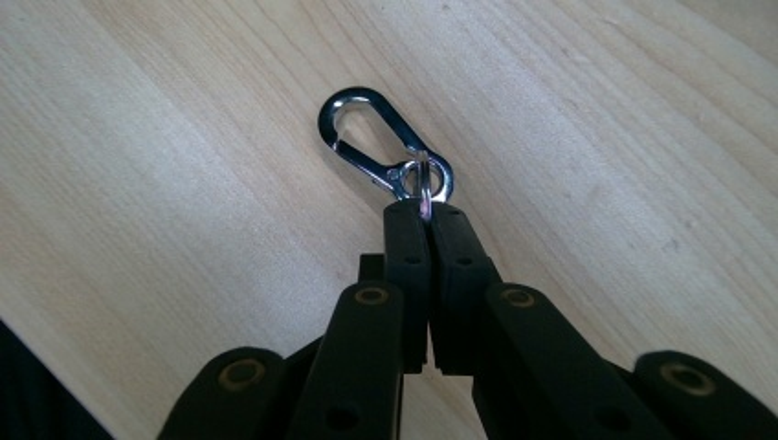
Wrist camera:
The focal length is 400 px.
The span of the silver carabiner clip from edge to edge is 0.8 inches.
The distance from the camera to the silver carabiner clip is 4.4 inches.
